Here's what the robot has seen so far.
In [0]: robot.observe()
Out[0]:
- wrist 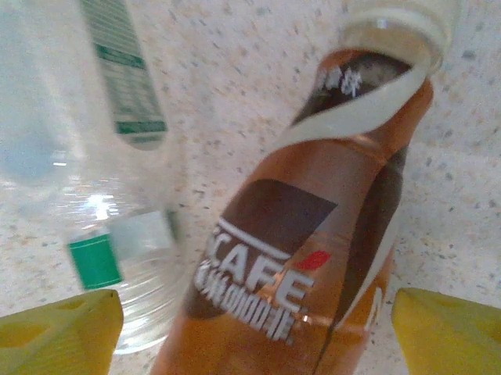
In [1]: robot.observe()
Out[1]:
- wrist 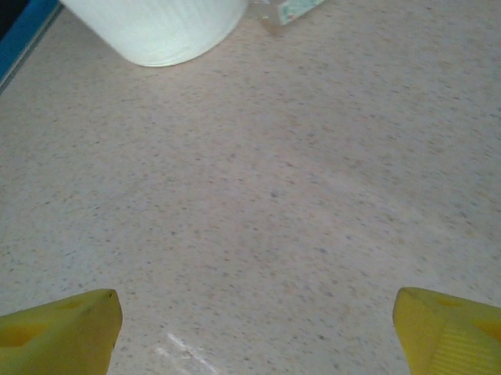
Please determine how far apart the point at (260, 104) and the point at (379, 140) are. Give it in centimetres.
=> 13.2 cm.
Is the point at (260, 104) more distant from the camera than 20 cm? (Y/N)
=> Y.
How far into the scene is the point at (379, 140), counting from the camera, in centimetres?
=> 29.7 cm.
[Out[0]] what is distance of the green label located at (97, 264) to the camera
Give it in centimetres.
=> 11.1 cm.
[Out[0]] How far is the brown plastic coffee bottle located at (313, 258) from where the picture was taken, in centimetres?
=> 7.6 cm.
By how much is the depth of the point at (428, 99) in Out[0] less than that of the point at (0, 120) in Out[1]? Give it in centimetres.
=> 35.3 cm.
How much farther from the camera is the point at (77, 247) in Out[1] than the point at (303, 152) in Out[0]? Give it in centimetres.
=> 26.6 cm.
